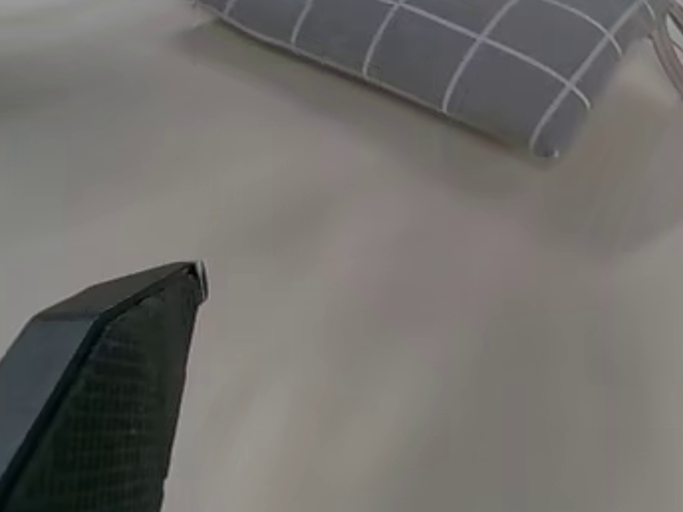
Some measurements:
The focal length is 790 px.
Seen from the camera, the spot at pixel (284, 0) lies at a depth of 13.2 inches.
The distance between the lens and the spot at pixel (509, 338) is 9.6 inches.
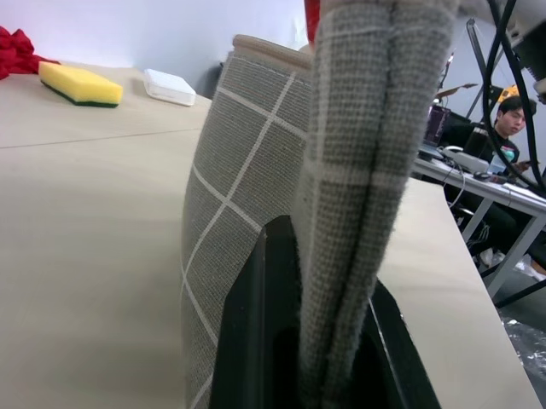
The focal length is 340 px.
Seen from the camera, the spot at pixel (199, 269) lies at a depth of 4.8 inches.
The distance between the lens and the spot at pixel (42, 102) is 16.0 inches.
